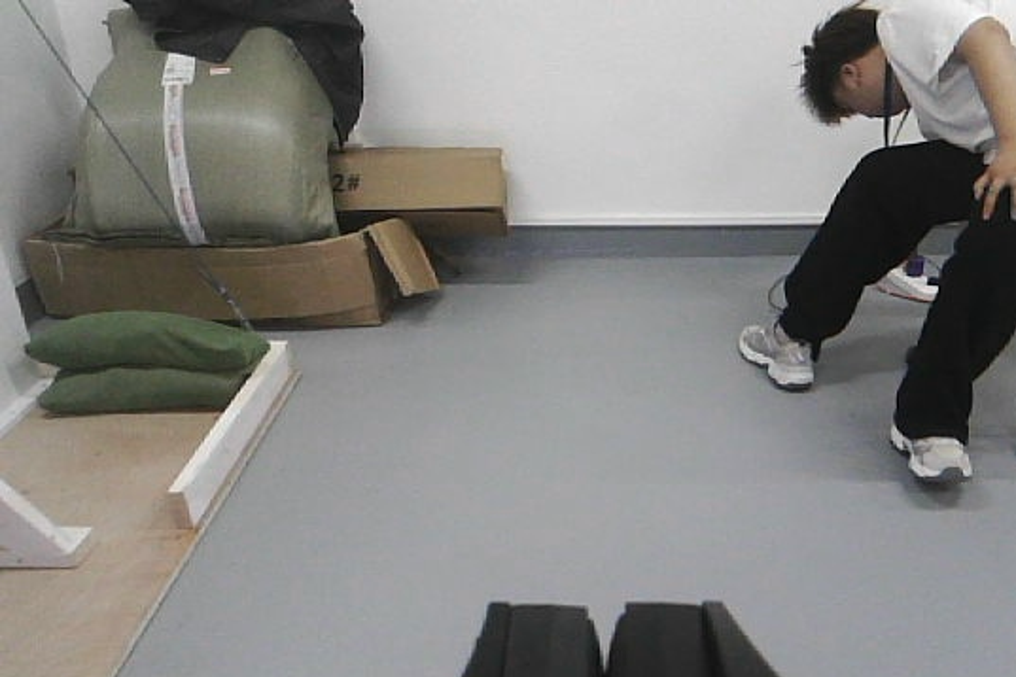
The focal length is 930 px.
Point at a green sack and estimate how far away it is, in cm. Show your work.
Location: (106, 339)
Edge pixels: (146, 365), (147, 312)
Apparent span = √((147 - 146)² + (365 - 312)²) = 53 px
Real span ≈ 11.9 cm
Distance from the camera = focal length · real span / apparent span = 930 · 11.9 / 53 = 208.8 cm
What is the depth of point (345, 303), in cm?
251.1
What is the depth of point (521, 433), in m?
2.040
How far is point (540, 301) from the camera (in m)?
2.738
